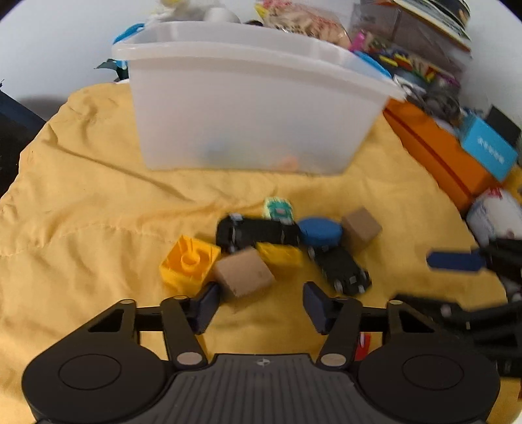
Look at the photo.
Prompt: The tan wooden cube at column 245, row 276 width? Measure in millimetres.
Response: 30

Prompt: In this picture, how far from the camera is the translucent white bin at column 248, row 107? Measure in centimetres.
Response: 18.6

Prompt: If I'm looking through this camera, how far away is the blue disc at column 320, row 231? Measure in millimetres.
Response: 191

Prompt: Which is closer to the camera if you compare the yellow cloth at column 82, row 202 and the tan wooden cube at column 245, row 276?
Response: tan wooden cube

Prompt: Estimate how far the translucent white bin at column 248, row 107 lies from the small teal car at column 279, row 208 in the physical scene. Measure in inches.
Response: 3.6

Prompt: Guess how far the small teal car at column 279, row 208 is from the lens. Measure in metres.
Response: 0.203

